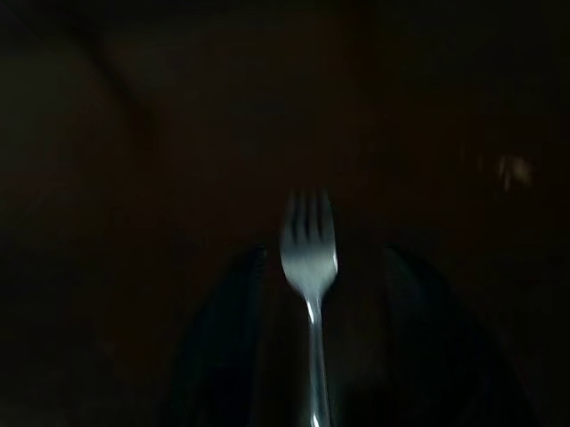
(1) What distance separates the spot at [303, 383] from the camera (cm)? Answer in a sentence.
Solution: I'd estimate 10.5 centimeters.
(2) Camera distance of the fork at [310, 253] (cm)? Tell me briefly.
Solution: Maybe 12.0 centimeters.
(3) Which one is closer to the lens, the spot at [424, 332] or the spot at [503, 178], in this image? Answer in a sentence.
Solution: That would be the spot at [424, 332].
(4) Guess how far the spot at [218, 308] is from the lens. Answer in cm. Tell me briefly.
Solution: Estimated at 7.8 centimeters.
